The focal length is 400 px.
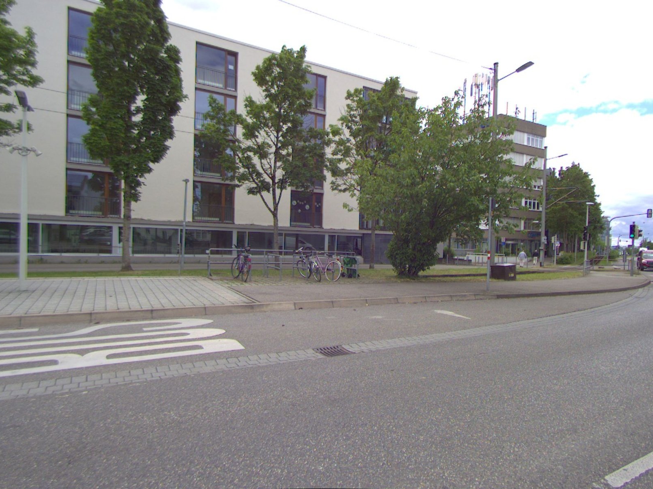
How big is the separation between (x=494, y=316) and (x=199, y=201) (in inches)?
884

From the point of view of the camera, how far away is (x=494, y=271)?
708 inches

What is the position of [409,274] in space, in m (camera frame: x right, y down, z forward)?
(3.18, 1.12, 15.46)

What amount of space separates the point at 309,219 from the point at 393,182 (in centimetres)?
1631

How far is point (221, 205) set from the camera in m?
25.5

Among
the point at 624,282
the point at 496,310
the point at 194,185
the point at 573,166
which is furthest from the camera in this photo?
the point at 573,166

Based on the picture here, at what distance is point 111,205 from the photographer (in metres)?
24.8

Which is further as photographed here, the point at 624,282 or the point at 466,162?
the point at 624,282

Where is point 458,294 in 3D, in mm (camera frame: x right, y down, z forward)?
(3888, 1406, 11809)

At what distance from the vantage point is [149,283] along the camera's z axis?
10.5 m

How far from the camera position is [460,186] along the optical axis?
1266 centimetres

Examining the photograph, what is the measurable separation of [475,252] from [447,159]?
48.1 m

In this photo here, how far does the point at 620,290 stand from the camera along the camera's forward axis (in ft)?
50.7

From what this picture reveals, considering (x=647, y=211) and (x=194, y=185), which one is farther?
(x=647, y=211)

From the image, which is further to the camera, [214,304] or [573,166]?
[573,166]

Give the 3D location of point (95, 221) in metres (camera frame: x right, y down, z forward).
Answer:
(-11.97, -1.16, 20.91)

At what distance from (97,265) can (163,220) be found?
4.69 meters

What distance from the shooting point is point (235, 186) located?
25.7m

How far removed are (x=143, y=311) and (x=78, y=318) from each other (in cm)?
102

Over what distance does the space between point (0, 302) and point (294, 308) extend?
18.0ft

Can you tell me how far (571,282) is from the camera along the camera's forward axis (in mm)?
16470

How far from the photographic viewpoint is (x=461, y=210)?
587 inches

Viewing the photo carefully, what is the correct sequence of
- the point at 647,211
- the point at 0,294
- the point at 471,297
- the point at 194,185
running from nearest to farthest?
1. the point at 0,294
2. the point at 471,297
3. the point at 194,185
4. the point at 647,211
